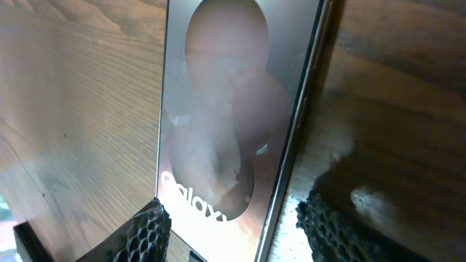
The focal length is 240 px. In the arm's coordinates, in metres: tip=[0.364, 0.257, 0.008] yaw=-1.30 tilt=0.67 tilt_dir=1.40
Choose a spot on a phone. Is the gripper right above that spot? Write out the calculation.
Phone: at (243, 61)
Going straight down, the gripper lands at: (245, 205)
Offset right in the picture ≈ 0.000 m
Offset up in the picture ≈ 0.061 m
Picture right, in the arm's axes = (cos(yaw), sin(yaw)) = (cos(-1.30), sin(-1.30)) = (0.267, -0.964)
Picture up, in the arm's axes = (-sin(yaw), cos(yaw)) = (0.964, 0.267)
Move = offset right * picture right + offset up * picture up = 0.000 * (0.267, -0.964) + 0.061 * (0.964, 0.267) = (0.059, 0.016) m
New position = tip + move = (0.364, 0.257) + (0.059, 0.016) = (0.423, 0.273) m
Length of the move = sqrt(0.059^2 + 0.016^2) = 0.061 m
Lined up (within 0.02 m)? 0.061 >= 0.02, so no
